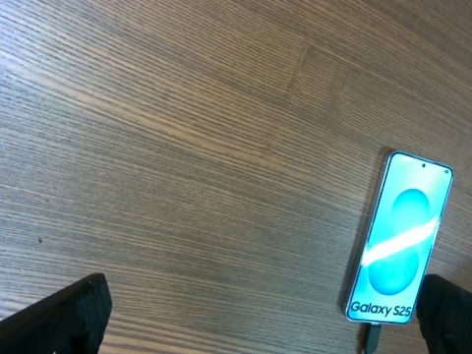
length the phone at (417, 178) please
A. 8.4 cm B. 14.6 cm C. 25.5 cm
B. 14.6 cm
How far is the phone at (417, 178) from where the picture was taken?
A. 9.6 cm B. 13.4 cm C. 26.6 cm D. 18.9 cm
C. 26.6 cm
